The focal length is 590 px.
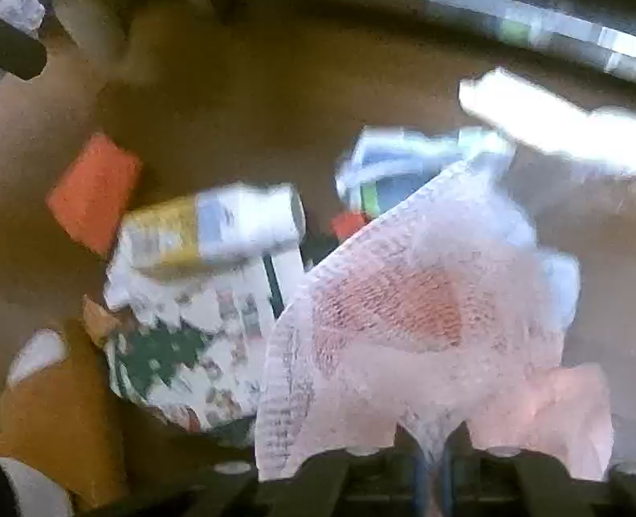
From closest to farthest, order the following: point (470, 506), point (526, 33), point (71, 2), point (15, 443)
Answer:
point (470, 506) < point (526, 33) < point (15, 443) < point (71, 2)

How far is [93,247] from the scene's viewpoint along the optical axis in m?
0.500

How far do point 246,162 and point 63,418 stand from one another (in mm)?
254

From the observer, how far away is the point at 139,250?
0.431 meters

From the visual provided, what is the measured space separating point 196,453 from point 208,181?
222 millimetres

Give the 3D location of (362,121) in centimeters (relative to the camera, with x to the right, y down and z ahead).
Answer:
(3.4, -11.0, 47.2)

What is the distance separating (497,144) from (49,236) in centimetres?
42.0

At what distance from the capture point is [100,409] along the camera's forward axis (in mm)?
444

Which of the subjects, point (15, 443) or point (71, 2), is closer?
point (15, 443)

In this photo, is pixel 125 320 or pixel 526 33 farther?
pixel 125 320

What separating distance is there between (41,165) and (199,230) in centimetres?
26.8

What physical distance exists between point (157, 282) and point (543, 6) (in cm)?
33.5

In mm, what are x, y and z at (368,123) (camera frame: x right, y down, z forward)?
(38, -108, 471)

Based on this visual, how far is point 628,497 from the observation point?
71 mm

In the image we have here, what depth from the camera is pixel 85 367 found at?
0.454 m

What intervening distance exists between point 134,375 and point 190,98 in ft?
0.833

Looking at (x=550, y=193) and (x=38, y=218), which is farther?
(x=38, y=218)

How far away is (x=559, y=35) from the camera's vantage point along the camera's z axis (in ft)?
1.086

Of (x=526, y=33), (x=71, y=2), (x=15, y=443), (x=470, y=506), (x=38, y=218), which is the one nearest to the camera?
(x=470, y=506)

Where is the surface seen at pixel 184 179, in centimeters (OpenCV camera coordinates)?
(-11.8, -6.8, 51.2)

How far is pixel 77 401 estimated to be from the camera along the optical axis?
43.6cm

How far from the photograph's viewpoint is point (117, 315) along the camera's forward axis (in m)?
0.466

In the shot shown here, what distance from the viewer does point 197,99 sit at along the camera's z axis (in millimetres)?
530
